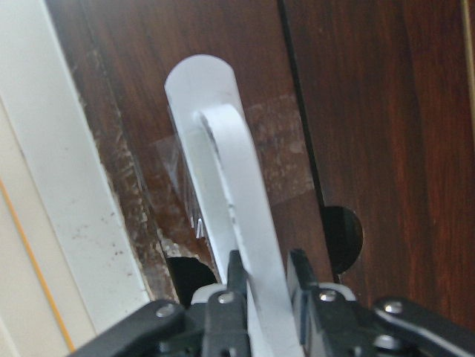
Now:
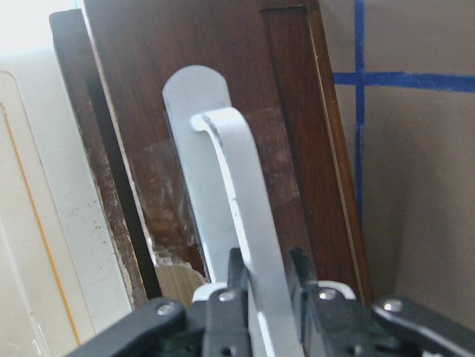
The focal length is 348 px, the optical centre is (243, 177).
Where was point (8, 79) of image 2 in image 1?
out of view
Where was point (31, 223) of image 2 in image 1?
[17, 250]
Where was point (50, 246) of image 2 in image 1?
[48, 283]
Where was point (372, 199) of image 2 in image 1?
out of view
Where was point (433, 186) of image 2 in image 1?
out of view
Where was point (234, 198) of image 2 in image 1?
moved
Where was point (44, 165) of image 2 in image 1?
[28, 160]
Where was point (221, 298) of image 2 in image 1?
moved
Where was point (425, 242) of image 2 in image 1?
out of view
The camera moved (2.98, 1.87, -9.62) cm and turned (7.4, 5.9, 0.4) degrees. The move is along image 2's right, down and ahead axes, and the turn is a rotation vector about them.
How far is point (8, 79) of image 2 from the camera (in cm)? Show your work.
In image 1: out of view, so can't triangulate
Depth ~ 21.5 cm
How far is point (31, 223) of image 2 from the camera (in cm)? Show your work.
In image 1: (17, 250)
Lens distortion: small
Corrected for the turn = (17, 250) rotated by (-7.4, -5.9, -0.4) degrees = (-48, 308)
Shift in y = 308 - 223 = 85 px
Pixels from centre = 308 - 177 = 131 px
Depth = (focal length * move down - pixels from centre * move ahead) / shift = (348 * 1.87 - 131 * (-9.62)) / 85 = (650.76 - (-1260.22)) / 85 = 1910.98 / 85 = 22.5 cm
